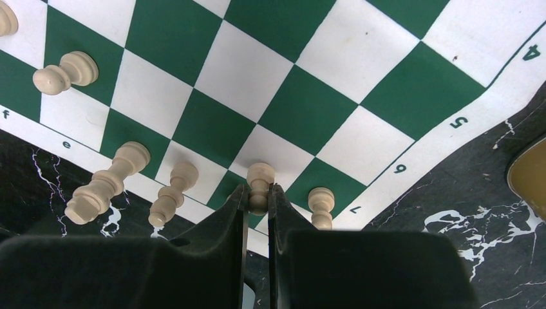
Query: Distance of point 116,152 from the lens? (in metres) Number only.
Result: 0.160
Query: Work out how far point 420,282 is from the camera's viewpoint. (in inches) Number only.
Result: 1.2
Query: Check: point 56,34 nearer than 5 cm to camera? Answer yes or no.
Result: No
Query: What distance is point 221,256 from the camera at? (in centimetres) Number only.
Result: 6.5
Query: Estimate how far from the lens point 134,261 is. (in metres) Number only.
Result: 0.032
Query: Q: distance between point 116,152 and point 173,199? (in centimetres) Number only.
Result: 4.6
